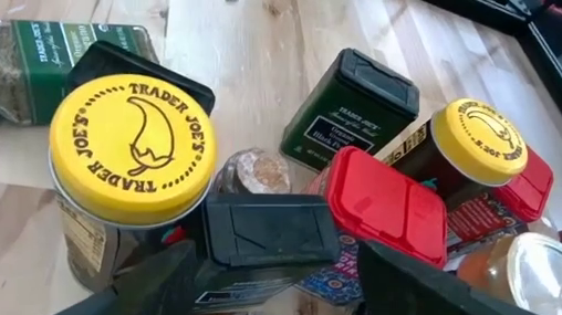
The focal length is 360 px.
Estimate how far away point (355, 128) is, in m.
0.228
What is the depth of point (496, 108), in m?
0.431
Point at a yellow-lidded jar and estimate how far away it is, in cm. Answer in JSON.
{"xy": [131, 138], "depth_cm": 10.5}
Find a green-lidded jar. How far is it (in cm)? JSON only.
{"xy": [2, 66], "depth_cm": 17.6}
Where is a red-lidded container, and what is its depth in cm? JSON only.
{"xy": [499, 213], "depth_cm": 21.8}
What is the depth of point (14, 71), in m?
0.177
